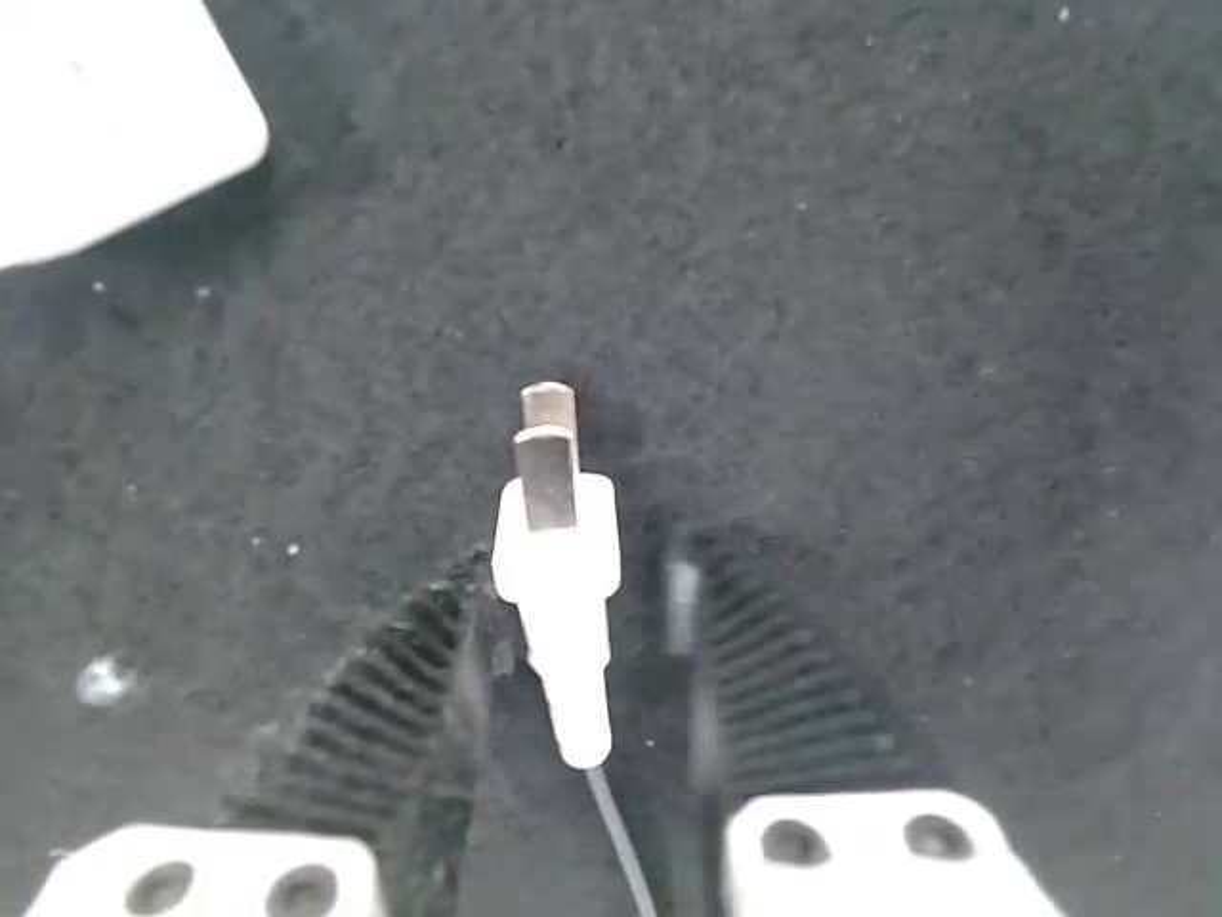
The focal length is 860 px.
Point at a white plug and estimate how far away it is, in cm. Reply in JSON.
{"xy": [558, 530], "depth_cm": 10.3}
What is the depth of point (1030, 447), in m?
0.121
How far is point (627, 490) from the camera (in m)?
0.117
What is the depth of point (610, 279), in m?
0.106
